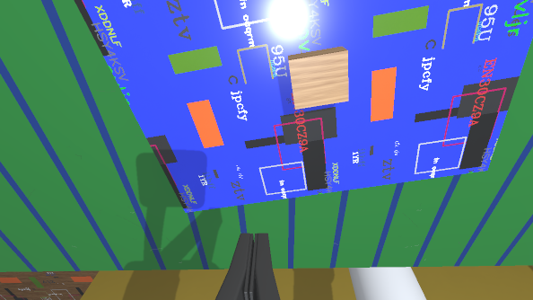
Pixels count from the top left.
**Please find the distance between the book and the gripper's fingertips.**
It measures 10.7 cm.

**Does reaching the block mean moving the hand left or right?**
Right, that's it.

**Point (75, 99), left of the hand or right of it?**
Pretty sure it's left.

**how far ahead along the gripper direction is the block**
Roughly 8.0 cm ahead of the tips.

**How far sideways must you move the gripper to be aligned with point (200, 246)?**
From here, 7.6 cm to the left.

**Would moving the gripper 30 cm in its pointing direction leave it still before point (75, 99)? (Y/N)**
N.

